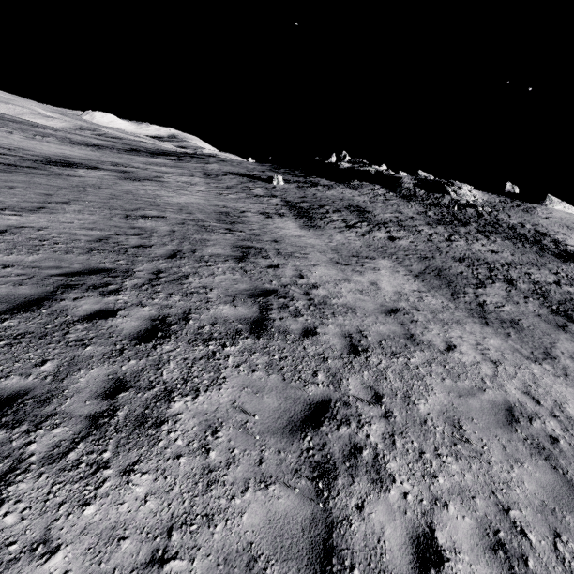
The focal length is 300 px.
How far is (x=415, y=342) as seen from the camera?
7656 mm

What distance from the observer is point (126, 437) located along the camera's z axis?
3.45m

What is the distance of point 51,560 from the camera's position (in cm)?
239

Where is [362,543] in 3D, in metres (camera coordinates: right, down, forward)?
(0.78, 2.64, 3.13)

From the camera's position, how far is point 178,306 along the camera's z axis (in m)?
6.35

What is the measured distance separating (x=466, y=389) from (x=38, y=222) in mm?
11940

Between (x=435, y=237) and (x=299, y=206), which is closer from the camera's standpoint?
(x=435, y=237)

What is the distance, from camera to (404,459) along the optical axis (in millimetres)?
4238

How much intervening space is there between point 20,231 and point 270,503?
30.0 ft

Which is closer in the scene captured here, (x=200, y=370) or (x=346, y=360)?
(x=200, y=370)

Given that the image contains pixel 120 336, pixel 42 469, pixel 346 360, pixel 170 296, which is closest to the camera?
pixel 42 469

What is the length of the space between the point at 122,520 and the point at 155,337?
9.50 ft

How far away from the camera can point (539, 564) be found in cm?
340

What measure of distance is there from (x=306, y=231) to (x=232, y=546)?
54.0ft

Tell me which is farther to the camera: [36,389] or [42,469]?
[36,389]

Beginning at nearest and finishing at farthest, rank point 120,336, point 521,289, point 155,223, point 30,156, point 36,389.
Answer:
point 36,389, point 120,336, point 155,223, point 521,289, point 30,156

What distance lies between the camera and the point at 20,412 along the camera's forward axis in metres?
3.40

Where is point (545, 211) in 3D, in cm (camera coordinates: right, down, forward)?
(3705, -1086, 4315)

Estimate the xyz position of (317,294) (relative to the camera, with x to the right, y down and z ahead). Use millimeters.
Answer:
(918, 232, 9048)

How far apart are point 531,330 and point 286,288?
953 cm

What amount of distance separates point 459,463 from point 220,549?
3.53 meters

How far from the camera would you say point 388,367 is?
6273 mm

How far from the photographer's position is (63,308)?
536cm
